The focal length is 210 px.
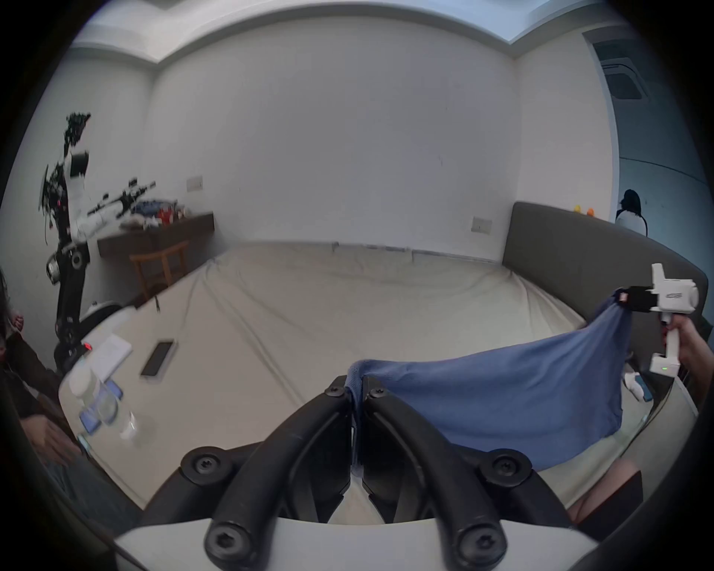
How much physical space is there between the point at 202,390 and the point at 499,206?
1821mm

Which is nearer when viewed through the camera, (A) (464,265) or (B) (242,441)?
(B) (242,441)

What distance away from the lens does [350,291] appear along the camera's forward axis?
0.786 metres

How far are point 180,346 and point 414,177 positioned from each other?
1.438 m

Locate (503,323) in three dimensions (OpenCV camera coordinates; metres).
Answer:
(0.522, 0.133, 0.634)

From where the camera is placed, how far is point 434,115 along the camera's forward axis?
40.19 inches

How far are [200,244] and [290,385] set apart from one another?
1.627 metres

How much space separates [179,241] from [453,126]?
1.903 metres

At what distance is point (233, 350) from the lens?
450 mm

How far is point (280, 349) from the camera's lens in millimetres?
481

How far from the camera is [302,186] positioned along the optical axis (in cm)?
124.8

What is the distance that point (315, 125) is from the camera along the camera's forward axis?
1.072 meters

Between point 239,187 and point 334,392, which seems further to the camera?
point 239,187

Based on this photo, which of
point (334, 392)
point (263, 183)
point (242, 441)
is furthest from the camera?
point (263, 183)

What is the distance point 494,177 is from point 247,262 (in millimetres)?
1679

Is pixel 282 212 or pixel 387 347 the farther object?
pixel 282 212

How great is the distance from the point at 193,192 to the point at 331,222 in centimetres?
114.8

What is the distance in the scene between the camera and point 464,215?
4.274ft

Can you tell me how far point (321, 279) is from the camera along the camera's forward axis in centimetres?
86.3

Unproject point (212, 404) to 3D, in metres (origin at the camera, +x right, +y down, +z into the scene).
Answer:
(-0.283, 0.230, 0.310)

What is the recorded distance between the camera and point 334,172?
121.2 centimetres

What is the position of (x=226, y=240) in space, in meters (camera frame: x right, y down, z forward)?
(-0.996, -0.353, 1.394)

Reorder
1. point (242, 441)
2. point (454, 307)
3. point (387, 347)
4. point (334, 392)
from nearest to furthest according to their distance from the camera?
1. point (334, 392)
2. point (242, 441)
3. point (387, 347)
4. point (454, 307)
